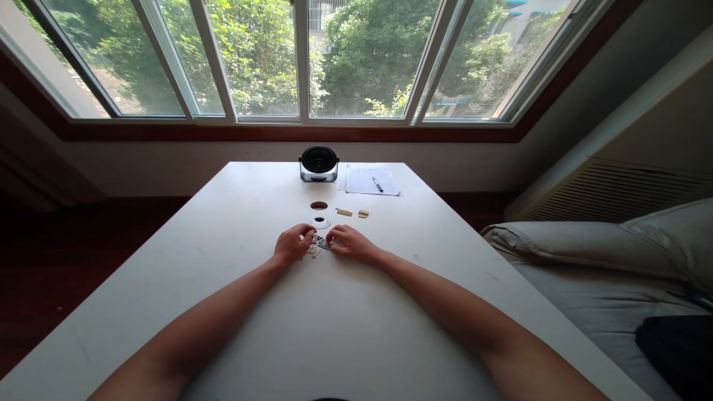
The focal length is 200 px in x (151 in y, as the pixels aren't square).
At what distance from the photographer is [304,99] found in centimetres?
111.4

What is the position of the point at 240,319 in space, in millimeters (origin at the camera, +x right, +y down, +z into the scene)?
(-187, 254, 288)

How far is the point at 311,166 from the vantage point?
2.451ft

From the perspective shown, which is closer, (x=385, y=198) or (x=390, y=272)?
(x=390, y=272)

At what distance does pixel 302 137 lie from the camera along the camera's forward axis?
67.02 inches

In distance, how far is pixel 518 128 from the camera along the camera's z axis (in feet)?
5.655

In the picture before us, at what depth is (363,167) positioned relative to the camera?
3.214 feet

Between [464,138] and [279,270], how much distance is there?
6.959ft

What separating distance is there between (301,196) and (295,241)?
324 millimetres

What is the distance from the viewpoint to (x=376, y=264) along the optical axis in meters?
0.424

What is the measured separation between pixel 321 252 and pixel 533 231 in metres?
1.045

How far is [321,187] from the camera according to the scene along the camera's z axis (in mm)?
786

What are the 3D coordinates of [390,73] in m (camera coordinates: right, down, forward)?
(1.277, -6.671, 7.986)

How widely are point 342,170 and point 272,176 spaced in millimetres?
333

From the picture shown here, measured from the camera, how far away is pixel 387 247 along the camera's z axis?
536 millimetres

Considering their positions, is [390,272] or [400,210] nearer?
[390,272]

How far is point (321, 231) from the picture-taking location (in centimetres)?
55.1

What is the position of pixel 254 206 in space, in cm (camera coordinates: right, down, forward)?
(-35.5, 2.7, 62.5)

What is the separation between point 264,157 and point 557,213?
2.374 meters

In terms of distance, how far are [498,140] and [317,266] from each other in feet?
7.029
